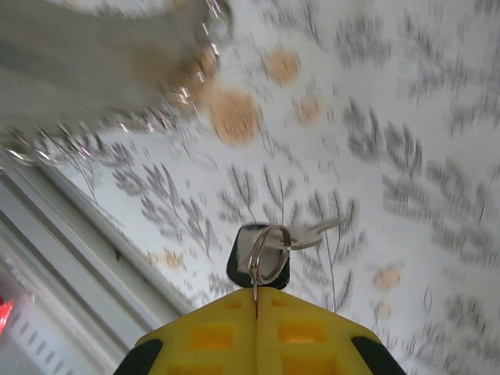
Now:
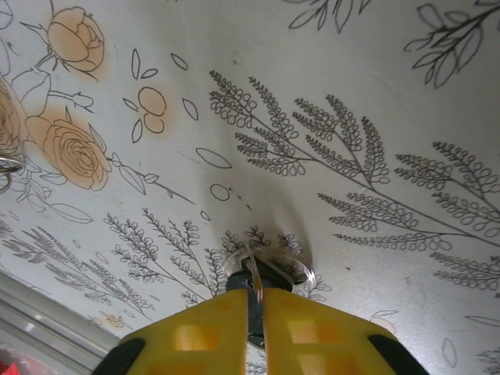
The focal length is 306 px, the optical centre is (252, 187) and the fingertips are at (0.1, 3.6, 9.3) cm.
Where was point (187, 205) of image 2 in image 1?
[297, 171]
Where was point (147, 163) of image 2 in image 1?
[285, 139]
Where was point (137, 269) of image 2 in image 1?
[228, 213]
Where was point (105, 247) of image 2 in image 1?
[213, 190]
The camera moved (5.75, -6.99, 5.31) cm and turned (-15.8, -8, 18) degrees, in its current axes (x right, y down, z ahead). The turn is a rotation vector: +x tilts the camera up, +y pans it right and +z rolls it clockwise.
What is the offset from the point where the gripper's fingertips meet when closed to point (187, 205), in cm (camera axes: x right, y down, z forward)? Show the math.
Same point in image 1: (297, 171)
Lens distortion: small
Without the rotation = (297, 171) rotated by (15.8, 8, -18) degrees = (324, 60)
Disparity in y = 60 - 205 = -145 px
Pixels from centre = 60 - 187 = -127 px
Depth = (focal length · move down - pixels from centre · move ahead) / disparity = (306 · (-6.99) - (-127) · 5.31) / (-145) = (-2138.94 - (-674.37)) / (-145) = -1464.57 / (-145) = 10.1 cm
Right of the camera = (x - centre x) · depth / focal length = (187 - 252) · 10.1 / 306 = -2.1 cm
Down from the camera = (y - centre y) · depth / focal length = (205 - 187) · 10.1 / 306 = 0.6 cm
Offset = (right, down, depth) - fingertips = (-2.1, 0.6, 10.1) - (0.1, 3.6, 9.3) = (-2.2, -3.0, 0.8) cm
If I closed now, would that point be between the fingertips? no
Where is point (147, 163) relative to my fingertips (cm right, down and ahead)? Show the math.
Same point in image 1: (285, 139)
Lens distortion: small
Without the rotation = (285, 139) rotated by (15.8, 8, -18) degrees = (301, 29)
Disparity in x = 301 - 147 = 154 px
Pixels from centre = 301 - 252 = 49 px
Depth = (focal length · move right - pixels from centre · move ahead) / disparity = (306 · 5.75 - 49 · 5.31) / 154 = (1759.5 - 260.19) / 154 = 1499.31 / 154 = 9.7 cm
Right of the camera = (x - centre x) · depth / focal length = (147 - 252) · 9.7 / 306 = -3.3 cm
Down from the camera = (y - centre y) · depth / focal length = (163 - 187) · 9.7 / 306 = -0.8 cm
Offset = (right, down, depth) - fingertips = (-3.3, -0.8, 9.7) - (0.1, 3.6, 9.3) = (-3.4, -4.4, 0.4) cm
If I closed now, would that point be between the fingertips? no
